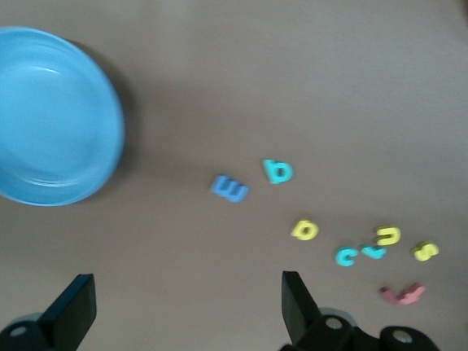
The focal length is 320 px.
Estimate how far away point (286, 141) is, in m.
0.364
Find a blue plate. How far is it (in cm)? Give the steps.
Pixel: (37, 126)
Endpoints: (35, 29), (35, 204)
Size in the image = 204 - 29 = 175 px
Physical size ~ 19.8 cm
Distance = focal length * physical size / size in the image = 320 * 19.8 / 175 = 36.2 cm
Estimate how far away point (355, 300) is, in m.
0.423
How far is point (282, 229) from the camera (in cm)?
39.7
